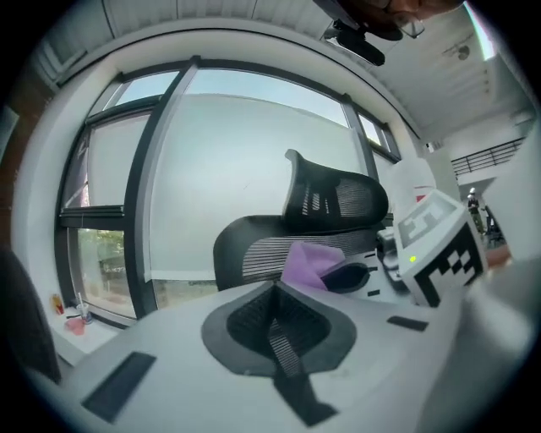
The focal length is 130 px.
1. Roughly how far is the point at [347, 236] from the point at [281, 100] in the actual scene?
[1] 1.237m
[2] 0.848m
[1] 1.237m
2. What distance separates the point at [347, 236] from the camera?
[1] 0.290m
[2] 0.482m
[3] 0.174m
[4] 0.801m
[1] 0.290m
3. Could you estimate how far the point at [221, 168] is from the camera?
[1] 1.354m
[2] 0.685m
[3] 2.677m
[2] 0.685m
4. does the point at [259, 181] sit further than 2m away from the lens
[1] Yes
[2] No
[2] No
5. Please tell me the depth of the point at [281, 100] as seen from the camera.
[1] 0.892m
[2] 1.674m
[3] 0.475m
[1] 0.892m
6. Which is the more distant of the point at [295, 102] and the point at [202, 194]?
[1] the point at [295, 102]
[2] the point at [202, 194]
[1] the point at [295, 102]
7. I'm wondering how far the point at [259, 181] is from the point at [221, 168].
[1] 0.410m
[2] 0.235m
[2] 0.235m
